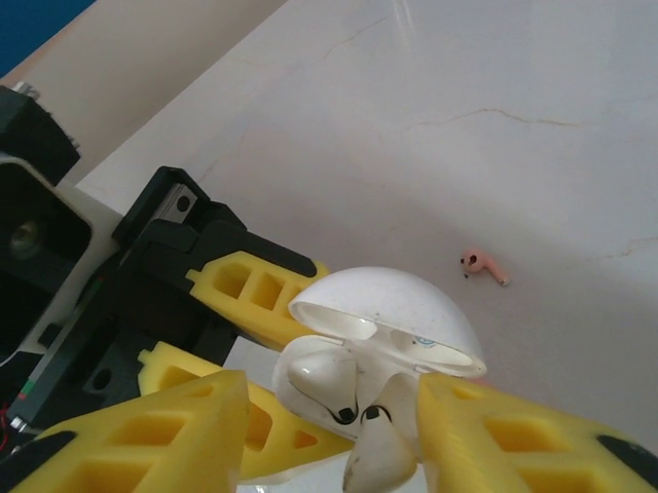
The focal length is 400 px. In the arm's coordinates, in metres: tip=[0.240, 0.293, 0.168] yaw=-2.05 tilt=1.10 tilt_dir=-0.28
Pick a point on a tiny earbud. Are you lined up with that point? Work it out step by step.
Tiny earbud: pixel (380, 466)
Spot straight below the gripper: (332, 391)
Gap right in the picture ≈ 0.010 m
Gap up in the picture ≈ -0.016 m
Picture right, in the arm's axes = (cos(yaw), sin(yaw)) = (cos(-2.05), sin(-2.05)) = (-0.461, -0.887)
Picture up, in the arm's axes = (-sin(yaw), cos(yaw)) = (0.887, -0.461)
Move = gap right * picture right + gap up * picture up = 0.010 * (-0.461, -0.887) + (-0.016) * (0.887, -0.461) = (-0.019, -0.001) m
New position = tip + move = (0.240, 0.293) + (-0.019, -0.001) = (0.221, 0.292) m
Distance to move = sqrt((-0.019)^2 + (-0.001)^2) = 0.019 m
Lined up (within 0.02 m)? 0.019 < 0.02, so yes
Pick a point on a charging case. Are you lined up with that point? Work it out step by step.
Charging case: pixel (403, 331)
Spot straight below the gripper: (332, 391)
Gap right in the picture ≈ 0.018 m
Gap up in the picture ≈ 0.011 m
Picture right, in the arm's axes = (cos(yaw), sin(yaw)) = (cos(-2.05), sin(-2.05)) = (-0.461, -0.887)
Picture up, in the arm's axes = (-sin(yaw), cos(yaw)) = (0.887, -0.461)
Move = gap right * picture right + gap up * picture up = 0.018 * (-0.461, -0.887) + 0.011 * (0.887, -0.461) = (0.001, -0.021) m
New position = tip + move = (0.240, 0.293) + (0.001, -0.021) = (0.241, 0.272) m
Distance to move = sqrt(0.001^2 + (-0.021)^2) = 0.021 m
Lined up (within 0.02 m)? 0.021 >= 0.02, so no
